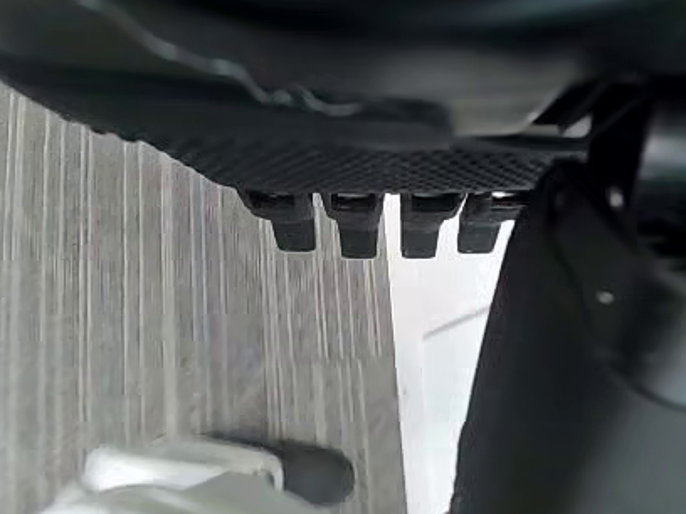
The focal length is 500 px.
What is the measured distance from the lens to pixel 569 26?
0.042m

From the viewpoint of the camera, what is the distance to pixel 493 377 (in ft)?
0.203

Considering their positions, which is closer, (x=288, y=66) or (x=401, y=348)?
(x=288, y=66)

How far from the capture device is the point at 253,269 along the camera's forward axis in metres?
0.637

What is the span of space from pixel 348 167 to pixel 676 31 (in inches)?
1.77

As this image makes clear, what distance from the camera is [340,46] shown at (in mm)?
47

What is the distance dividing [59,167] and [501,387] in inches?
26.33

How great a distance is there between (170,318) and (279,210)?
0.525 m

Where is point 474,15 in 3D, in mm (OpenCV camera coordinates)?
(11, -20, 43)

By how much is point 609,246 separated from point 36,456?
629 mm

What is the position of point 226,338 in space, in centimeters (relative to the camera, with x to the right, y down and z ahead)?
(-13.8, 9.9, 60.7)

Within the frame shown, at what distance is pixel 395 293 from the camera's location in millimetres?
641

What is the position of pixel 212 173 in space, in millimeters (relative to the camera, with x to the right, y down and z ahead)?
(-20, -13, 84)

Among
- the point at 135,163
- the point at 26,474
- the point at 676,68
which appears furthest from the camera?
the point at 135,163

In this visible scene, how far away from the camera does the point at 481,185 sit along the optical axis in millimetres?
76

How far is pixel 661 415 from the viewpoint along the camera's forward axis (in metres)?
0.043

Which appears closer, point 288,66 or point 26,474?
point 288,66

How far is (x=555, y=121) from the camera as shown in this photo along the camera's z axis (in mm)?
55

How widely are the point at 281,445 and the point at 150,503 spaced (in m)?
0.486

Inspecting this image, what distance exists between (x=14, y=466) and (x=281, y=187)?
0.590 m

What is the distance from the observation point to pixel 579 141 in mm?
57

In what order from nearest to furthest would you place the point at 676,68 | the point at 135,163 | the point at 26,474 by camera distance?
the point at 676,68
the point at 26,474
the point at 135,163

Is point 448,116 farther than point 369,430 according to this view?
No
